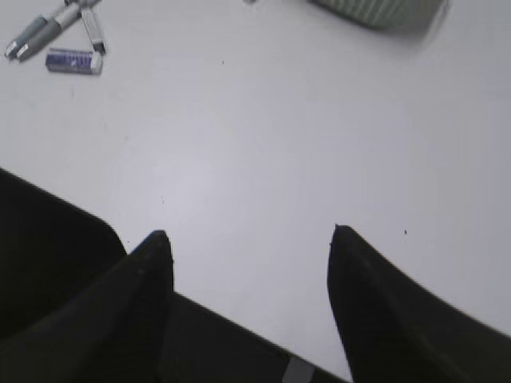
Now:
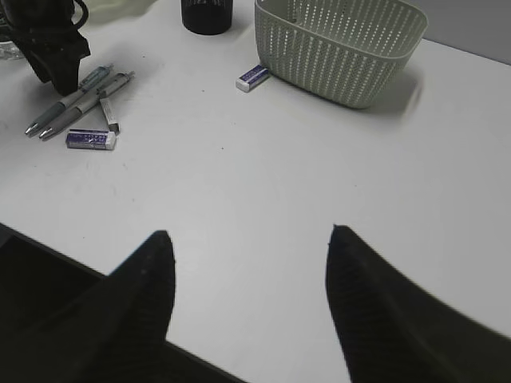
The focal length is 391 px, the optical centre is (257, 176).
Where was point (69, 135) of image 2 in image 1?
[48, 55]
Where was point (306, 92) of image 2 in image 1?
[319, 6]
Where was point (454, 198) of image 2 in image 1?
[473, 136]
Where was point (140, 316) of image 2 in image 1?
on the gripper
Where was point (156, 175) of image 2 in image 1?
[150, 105]
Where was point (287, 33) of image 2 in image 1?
out of view
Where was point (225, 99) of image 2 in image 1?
[225, 13]
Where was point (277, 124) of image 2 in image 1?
[284, 46]
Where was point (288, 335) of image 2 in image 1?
[291, 280]
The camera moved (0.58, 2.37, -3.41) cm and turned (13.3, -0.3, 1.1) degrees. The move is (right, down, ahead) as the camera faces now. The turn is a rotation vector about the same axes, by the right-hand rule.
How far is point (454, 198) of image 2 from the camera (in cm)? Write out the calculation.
Match in image 1: (473, 136)
Lens distortion: small
With the camera's turn undone = (473, 136) rotated by (-13.3, 0.3, -1.1) degrees = (476, 223)
Shift in y = 223 - 198 = 25 px
Pixels from centre = 223 - 176 = 47 px
Depth = (focal length * move down - pixels from centre * move ahead) / shift = (391 * 2.37 - 47 * (-3.41)) / 25 = (926.67 - (-160.27)) / 25 = 1086.94 / 25 = 43.5 cm
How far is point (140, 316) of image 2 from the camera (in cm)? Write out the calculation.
Match in image 1: it moves with the camera, so can't triangulate
Estimated depth: about 8.7 cm
